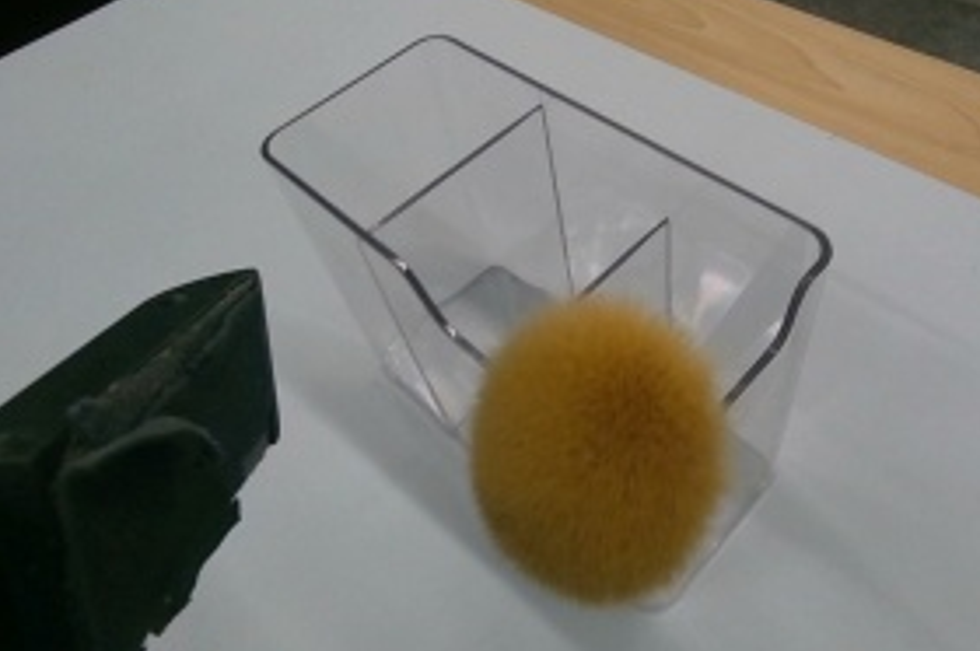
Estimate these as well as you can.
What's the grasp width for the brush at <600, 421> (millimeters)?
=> 25
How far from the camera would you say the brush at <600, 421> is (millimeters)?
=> 73
